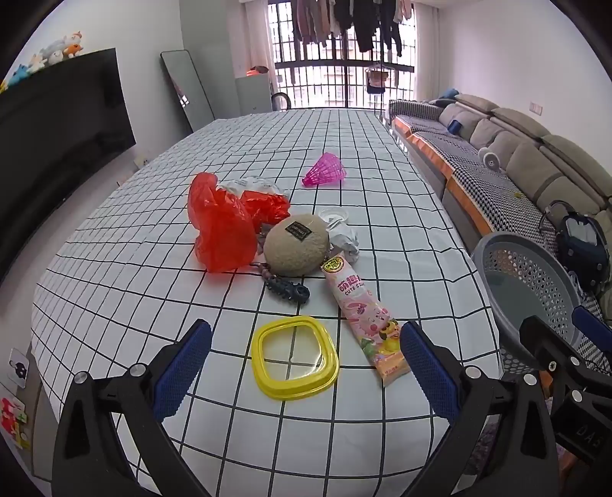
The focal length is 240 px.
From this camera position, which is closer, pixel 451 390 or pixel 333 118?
pixel 451 390

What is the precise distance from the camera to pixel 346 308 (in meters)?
0.195

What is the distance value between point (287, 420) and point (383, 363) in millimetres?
86

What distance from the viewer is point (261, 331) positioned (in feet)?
0.601

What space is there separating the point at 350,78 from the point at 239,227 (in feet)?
13.392

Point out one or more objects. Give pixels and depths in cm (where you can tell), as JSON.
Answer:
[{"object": "black spiky toy", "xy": [287, 290], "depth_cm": 21.9}, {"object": "pink snack wrapper", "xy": [367, 317], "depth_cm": 18.5}, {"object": "black TV", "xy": [57, 126]}, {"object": "crumpled white paper", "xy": [346, 238], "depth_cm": 22.6}, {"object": "yellow square ring", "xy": [294, 357]}, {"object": "small white lid", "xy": [334, 214]}]

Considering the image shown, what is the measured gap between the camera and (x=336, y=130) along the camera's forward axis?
654mm

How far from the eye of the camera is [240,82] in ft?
5.808

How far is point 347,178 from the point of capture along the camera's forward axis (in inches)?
15.81

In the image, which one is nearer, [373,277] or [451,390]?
[451,390]

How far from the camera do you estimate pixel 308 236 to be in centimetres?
23.0

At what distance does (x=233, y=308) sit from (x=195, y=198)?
0.116m

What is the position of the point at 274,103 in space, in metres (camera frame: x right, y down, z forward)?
(-0.453, -2.187, 2.836)

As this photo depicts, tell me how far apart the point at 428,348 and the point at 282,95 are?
3.691m

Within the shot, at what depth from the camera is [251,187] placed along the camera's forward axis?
0.330 metres

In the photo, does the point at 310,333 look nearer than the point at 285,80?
Yes

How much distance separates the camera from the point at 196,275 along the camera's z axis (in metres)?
0.256

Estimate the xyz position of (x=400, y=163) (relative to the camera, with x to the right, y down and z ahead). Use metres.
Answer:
(0.204, -0.200, 0.450)
